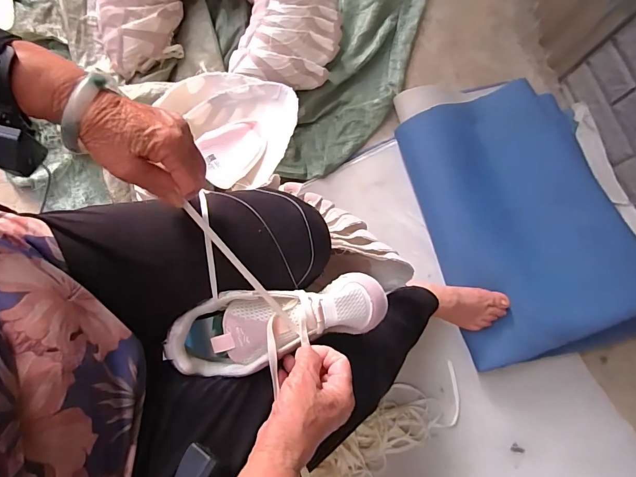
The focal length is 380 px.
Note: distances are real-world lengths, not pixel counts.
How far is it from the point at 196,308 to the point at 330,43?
2.302ft

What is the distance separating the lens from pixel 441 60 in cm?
96.6

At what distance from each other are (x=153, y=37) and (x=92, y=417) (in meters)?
0.789

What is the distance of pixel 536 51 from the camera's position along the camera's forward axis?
1.003m

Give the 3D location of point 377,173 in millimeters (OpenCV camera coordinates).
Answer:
(130, -147, 870)

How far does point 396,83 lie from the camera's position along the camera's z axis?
0.906 meters

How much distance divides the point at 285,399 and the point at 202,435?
9.1cm

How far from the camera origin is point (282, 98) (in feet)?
1.843

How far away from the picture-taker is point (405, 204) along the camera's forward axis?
33.74 inches

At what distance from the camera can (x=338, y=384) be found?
0.342m

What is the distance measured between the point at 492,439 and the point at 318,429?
625mm

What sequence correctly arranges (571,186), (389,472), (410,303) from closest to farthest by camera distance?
1. (410,303)
2. (389,472)
3. (571,186)

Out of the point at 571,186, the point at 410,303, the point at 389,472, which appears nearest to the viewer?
the point at 410,303

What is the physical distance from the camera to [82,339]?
0.939ft

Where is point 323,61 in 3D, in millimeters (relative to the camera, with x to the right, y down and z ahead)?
(10, -389, 842)

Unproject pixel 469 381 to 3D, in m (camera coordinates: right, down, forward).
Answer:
(0.307, 0.292, 0.806)

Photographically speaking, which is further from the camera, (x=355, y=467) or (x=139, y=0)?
(x=139, y=0)

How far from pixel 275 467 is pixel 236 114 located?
460 mm

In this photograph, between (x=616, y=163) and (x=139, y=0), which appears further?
(x=616, y=163)

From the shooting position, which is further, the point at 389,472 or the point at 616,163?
the point at 616,163

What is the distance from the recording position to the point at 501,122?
859 millimetres

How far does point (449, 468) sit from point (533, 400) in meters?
0.213

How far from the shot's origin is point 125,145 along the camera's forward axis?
0.896 feet
